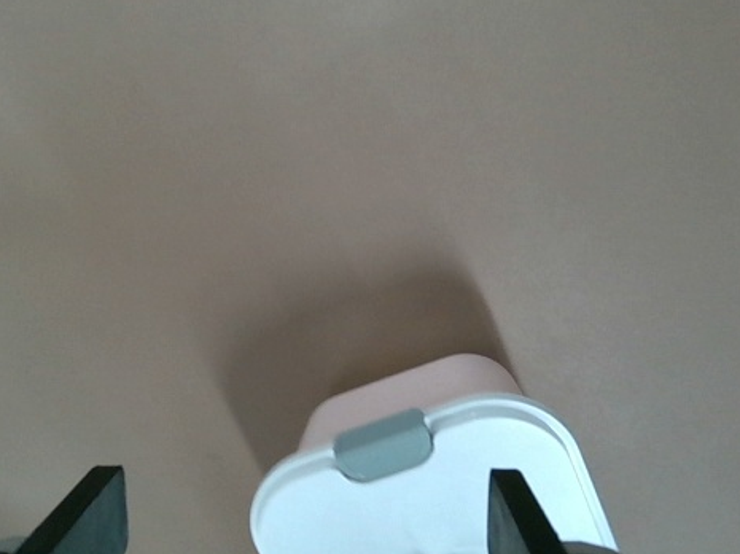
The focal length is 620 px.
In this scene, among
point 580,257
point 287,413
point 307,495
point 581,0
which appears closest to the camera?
point 307,495

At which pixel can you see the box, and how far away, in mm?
[435,518], 430 mm

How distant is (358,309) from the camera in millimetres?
550

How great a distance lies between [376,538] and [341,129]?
0.315 metres

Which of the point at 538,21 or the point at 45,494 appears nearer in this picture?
the point at 538,21

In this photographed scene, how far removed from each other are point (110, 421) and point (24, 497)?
0.443 feet

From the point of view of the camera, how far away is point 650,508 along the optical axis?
0.602 meters

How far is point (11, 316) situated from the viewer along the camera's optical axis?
21.94 inches

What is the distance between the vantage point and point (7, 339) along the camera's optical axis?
1.851ft

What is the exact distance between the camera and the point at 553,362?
1.839 ft

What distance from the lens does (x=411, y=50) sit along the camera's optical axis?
0.487 metres

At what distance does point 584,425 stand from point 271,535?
0.306 metres

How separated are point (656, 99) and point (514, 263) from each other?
17.1 centimetres

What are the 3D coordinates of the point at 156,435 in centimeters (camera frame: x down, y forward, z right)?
(15.3, 59.0, -20.7)

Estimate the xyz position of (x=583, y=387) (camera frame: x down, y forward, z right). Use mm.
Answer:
(100, 567, 193)

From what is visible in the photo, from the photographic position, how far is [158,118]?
505 mm

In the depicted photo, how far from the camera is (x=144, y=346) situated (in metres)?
0.563

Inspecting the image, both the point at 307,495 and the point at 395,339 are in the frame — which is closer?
the point at 307,495
